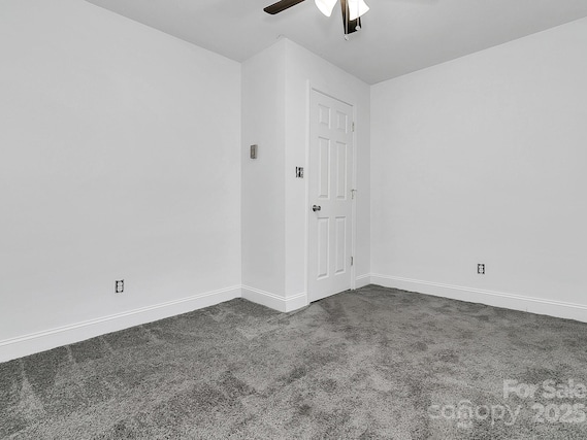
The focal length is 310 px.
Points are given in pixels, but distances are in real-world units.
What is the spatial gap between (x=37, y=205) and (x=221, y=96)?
6.32 feet

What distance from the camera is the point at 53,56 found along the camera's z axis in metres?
2.14

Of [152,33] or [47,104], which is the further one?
[152,33]

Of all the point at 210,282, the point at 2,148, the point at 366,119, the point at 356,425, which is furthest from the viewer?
the point at 366,119

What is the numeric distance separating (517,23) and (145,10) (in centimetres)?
313

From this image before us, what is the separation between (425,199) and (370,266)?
3.59 feet

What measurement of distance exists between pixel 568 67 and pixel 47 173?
4334mm

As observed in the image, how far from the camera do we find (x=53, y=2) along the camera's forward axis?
84.0 inches

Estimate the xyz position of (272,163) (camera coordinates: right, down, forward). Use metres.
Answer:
(-0.21, -0.56, 3.05)

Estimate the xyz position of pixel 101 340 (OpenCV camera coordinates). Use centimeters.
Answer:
(-145, 91, 227)

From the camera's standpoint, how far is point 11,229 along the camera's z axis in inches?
78.3

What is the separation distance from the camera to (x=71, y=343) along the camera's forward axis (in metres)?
2.20

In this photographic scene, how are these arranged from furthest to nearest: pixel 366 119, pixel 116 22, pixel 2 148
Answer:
1. pixel 366 119
2. pixel 116 22
3. pixel 2 148

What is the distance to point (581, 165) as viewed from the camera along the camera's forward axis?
279cm

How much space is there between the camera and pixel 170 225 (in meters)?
2.81

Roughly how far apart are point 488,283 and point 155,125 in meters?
3.59

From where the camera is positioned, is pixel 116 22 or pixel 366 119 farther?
pixel 366 119

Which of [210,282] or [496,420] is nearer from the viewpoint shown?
[496,420]

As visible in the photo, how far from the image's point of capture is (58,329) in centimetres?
216

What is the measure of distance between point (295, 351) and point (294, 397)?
526mm

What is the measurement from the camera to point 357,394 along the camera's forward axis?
64.8 inches

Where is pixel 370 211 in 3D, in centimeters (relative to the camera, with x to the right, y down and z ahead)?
(101, -11, 414)

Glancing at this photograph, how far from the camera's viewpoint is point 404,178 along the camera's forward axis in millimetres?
3845
